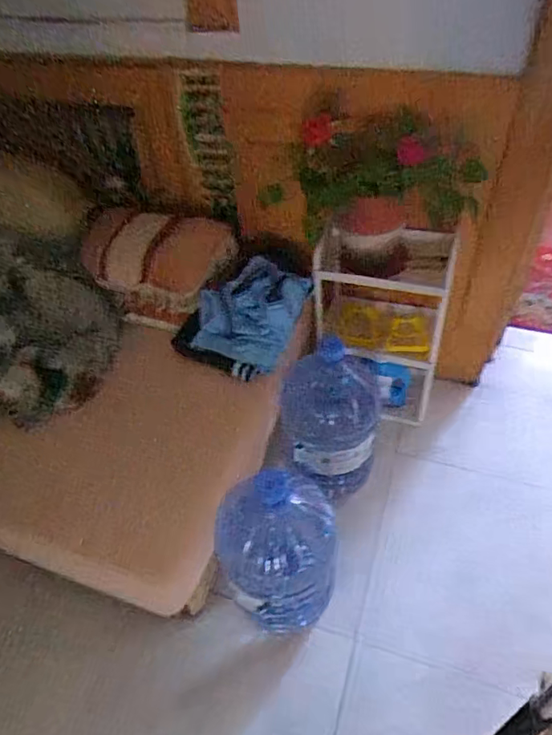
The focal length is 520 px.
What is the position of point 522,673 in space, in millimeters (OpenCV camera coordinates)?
(575, 715, 1217)

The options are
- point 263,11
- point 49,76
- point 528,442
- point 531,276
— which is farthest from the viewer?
point 531,276

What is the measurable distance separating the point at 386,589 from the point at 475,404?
1.888 ft

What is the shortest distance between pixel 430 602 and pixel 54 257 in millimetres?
1242

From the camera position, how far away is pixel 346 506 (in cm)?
135.8

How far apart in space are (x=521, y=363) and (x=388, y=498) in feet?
2.032

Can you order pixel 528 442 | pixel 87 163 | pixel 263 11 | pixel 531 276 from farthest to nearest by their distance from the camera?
pixel 531 276
pixel 528 442
pixel 87 163
pixel 263 11

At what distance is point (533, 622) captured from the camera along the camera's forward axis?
126.6 centimetres

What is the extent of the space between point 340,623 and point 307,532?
42.9 centimetres

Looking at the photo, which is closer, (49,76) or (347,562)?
(49,76)

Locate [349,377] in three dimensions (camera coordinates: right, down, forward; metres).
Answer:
(0.192, 0.025, 1.368)

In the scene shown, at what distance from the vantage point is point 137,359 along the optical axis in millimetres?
1259

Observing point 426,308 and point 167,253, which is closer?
point 167,253

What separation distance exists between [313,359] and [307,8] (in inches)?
29.12

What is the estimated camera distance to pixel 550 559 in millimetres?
1304

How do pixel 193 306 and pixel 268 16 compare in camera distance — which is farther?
pixel 193 306

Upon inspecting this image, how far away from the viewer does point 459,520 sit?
4.481ft

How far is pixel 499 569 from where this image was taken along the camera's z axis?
1314mm

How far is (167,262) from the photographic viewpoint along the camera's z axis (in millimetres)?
1287

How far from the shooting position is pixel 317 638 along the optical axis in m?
1.248

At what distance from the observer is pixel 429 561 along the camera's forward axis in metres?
1.334

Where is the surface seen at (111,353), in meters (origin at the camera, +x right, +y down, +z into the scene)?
(-0.390, -0.032, 1.239)

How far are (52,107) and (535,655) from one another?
1705mm
